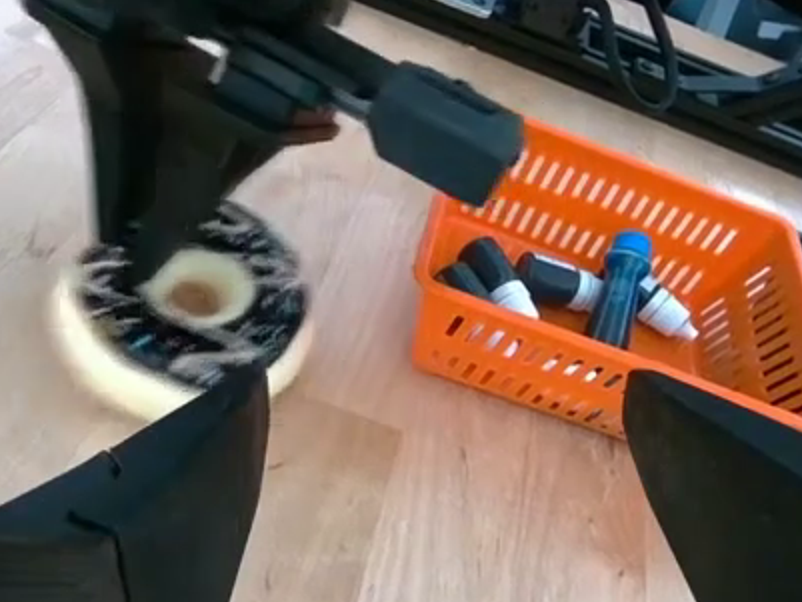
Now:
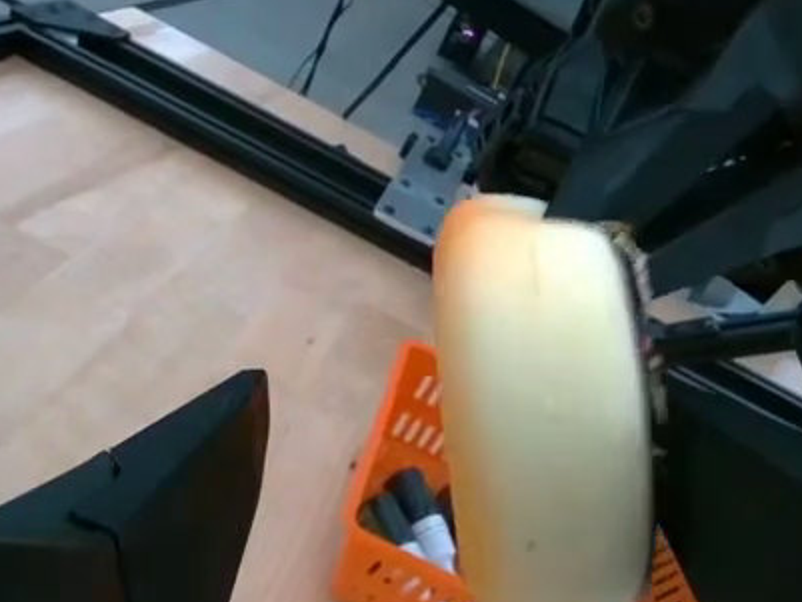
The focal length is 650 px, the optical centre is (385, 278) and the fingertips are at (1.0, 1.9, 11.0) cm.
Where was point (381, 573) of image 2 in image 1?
[462, 330]
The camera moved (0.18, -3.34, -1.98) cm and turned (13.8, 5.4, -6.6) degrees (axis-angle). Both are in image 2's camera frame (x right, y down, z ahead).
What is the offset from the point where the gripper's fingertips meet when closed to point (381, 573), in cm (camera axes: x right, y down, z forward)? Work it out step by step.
In image 1: (462, 330)
Lens distortion: small
With the camera's turn undone = (462, 330) rotated by (-13.8, -5.4, 6.6) degrees = (386, 498)
Disparity in y = 498 - 573 = -75 px
Pixels from centre = 498 - 278 = 220 px
Depth = (focal length × move down - pixels from centre × move ahead) / disparity = (650 × (-3.34) - 220 × (-1.98)) / (-75) = (-2171 - (-435.6)) / (-75) = -1735.4 / (-75) = 23.1 cm
Right of the camera = (x - centre x) × depth / focal length = (381 - 385) × 23.1 / 650 = -0.1 cm
Down from the camera = (y - centre y) × depth / focal length = (573 - 278) × 23.1 / 650 = 10.5 cm
Offset = (right, down, depth) - fingertips = (-0.1, 10.5, 23.1) - (1.0, 1.9, 11.0) = (-1.1, 8.6, 12.1) cm
If I closed now, would that point be between the fingertips? no
